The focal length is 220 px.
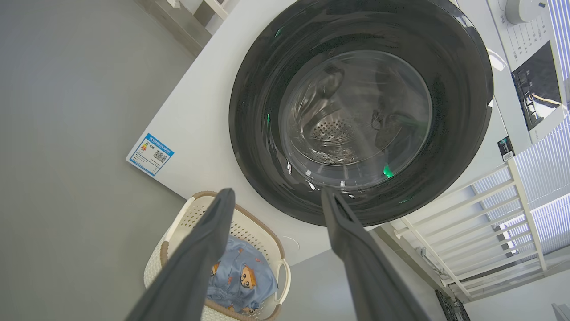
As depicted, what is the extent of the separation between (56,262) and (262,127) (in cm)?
41.2

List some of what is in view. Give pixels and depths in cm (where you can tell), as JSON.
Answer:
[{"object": "white rack", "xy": [472, 223], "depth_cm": 178.4}, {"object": "basket", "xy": [178, 225]}, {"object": "door", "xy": [361, 116], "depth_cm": 46.5}]

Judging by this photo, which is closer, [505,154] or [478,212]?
[505,154]

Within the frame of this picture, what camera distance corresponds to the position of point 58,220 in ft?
1.229

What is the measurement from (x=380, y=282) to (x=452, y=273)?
2892 millimetres

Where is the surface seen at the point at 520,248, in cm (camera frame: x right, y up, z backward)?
(223.1, -85.2, -196.0)

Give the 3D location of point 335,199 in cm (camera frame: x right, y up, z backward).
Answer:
(2.3, -1.9, -9.9)

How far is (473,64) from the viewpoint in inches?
13.00

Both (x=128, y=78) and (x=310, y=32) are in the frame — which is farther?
(x=128, y=78)

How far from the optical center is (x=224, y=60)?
14.71 inches

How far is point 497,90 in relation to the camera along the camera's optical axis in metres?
0.387

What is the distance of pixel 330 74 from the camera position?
0.403m

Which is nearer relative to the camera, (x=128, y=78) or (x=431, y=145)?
(x=431, y=145)

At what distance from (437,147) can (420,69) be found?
16.4cm

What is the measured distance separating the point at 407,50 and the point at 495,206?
2010 millimetres

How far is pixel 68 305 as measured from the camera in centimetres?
32.5

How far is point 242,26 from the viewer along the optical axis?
34.4 cm

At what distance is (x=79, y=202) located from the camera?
1.362ft
